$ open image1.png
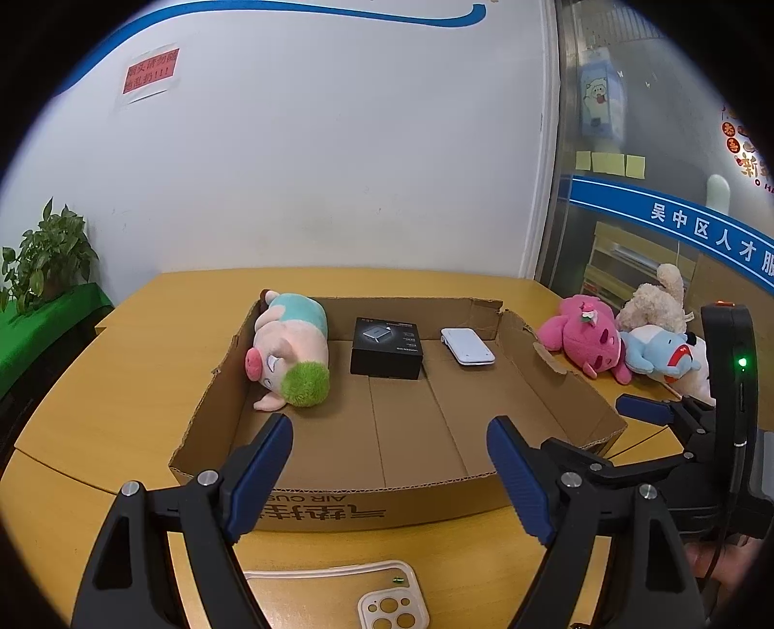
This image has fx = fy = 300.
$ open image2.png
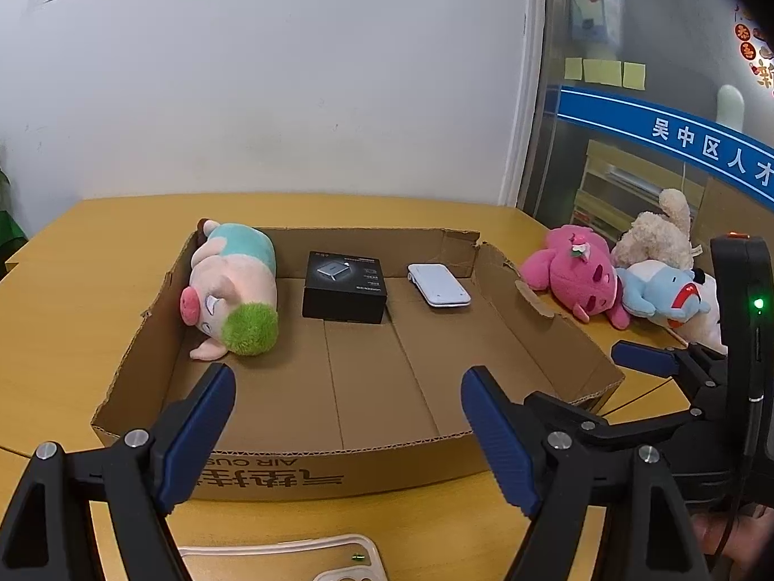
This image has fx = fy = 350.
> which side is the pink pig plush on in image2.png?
Right
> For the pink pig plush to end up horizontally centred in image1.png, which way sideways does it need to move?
Left
